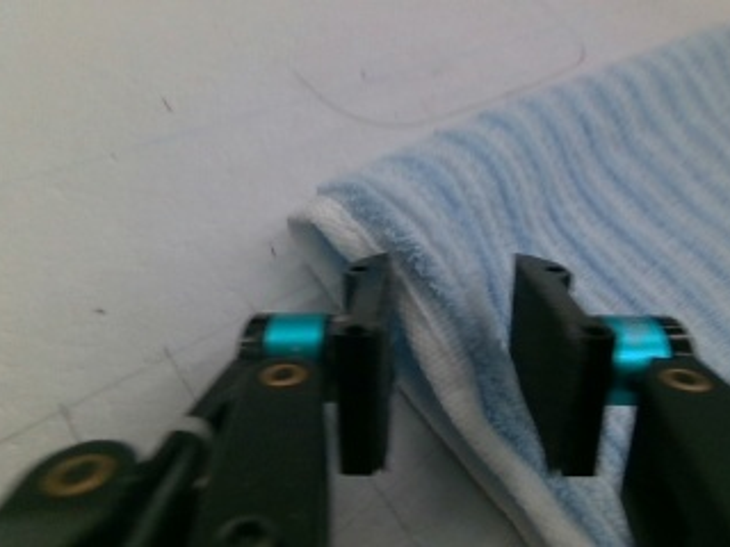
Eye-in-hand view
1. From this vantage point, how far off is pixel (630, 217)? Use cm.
Roughly 15.9 centimeters.
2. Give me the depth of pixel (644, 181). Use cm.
I'd estimate 17.1 centimeters.
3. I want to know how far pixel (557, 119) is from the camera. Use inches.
Estimated at 6.4 inches.
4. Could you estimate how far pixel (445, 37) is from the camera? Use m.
About 0.198 meters from the camera.
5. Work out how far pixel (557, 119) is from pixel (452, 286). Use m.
Close to 0.097 meters.
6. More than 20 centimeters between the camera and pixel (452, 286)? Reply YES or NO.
NO
